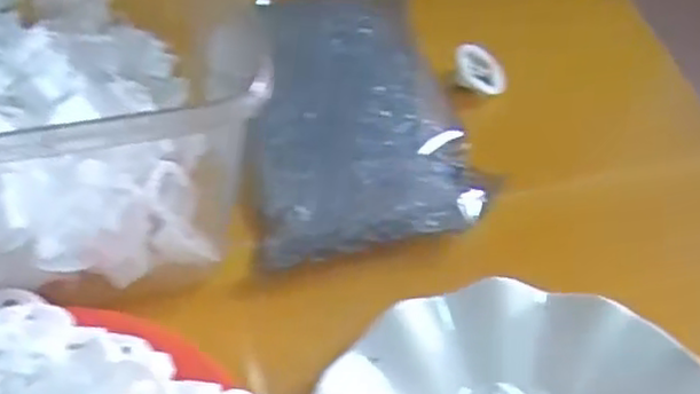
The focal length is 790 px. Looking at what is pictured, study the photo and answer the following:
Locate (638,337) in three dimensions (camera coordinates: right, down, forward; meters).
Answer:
(0.126, 0.061, 0.349)

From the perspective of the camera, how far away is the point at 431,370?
347mm

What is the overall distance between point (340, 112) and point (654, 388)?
0.196 m

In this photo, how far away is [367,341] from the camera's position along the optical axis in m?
0.342

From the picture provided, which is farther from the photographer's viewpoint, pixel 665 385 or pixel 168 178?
pixel 168 178

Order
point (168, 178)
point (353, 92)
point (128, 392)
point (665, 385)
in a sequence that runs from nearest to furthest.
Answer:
point (128, 392) → point (665, 385) → point (168, 178) → point (353, 92)

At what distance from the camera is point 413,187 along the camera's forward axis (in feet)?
1.271

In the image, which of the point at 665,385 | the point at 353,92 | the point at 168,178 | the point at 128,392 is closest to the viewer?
the point at 128,392

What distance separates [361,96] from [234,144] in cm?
7.4

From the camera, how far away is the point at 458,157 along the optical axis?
419 millimetres

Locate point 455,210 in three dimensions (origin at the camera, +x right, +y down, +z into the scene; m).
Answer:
(0.052, 0.006, 0.390)

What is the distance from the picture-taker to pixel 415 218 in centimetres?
38.7

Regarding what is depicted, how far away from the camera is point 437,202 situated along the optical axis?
1.287ft

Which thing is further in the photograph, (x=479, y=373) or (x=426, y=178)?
(x=426, y=178)

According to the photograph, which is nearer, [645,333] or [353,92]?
[645,333]

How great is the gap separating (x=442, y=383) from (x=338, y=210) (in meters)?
0.096

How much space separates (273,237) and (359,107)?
0.086 meters

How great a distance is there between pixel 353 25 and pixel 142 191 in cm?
16.4

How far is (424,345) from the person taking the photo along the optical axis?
34.8cm

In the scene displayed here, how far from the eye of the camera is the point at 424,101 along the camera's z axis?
1.422 ft

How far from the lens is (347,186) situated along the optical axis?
0.387 metres

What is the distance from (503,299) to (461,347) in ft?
0.095

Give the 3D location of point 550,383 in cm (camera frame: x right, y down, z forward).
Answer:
(8.9, 8.3, 35.5)
